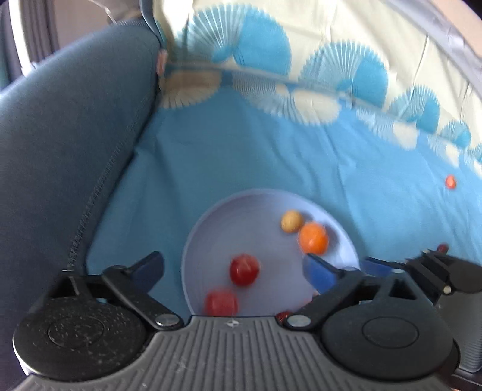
Is the red fruit located at x=245, y=266 over 7 cm across? True or false?
false
In camera-relative terms, what left/right, up/down and forward/back movement carries the red fruit located at x=245, y=266 to the position of the small orange fruit located at x=313, y=239? In cm, please.
7.8 right, then 2.0 up, then 2.7 forward
